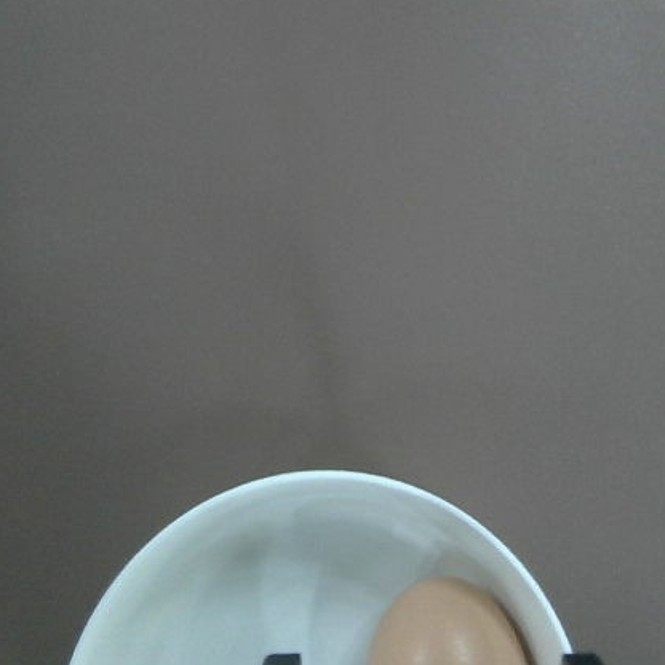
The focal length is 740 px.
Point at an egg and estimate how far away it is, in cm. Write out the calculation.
Position in the image: (443, 627)
Endpoints: (381, 621), (512, 621)
Apparent size = 512 - 381 = 131 px
Actual size: about 3.3 cm
Distance from the camera = focal length * actual size / apparent size = 740 * 3.3 / 131 = 18.6 cm
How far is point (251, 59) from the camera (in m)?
0.241
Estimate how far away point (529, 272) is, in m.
0.231
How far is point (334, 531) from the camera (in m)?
0.203
